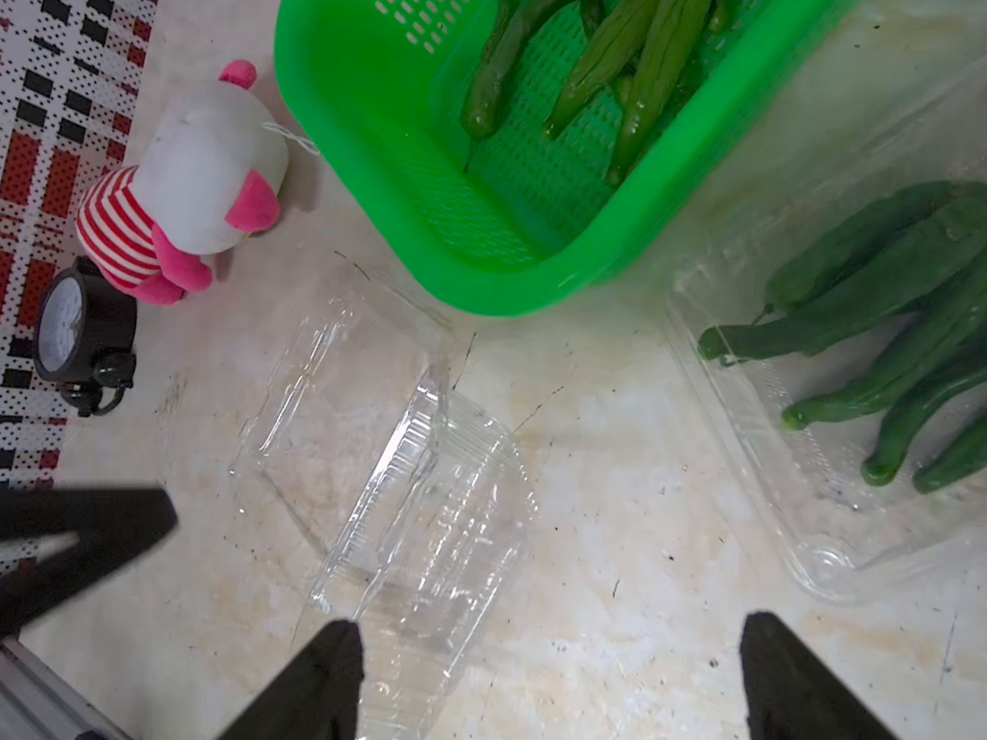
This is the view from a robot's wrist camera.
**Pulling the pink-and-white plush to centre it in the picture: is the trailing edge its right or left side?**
left

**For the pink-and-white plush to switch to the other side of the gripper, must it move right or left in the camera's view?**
right

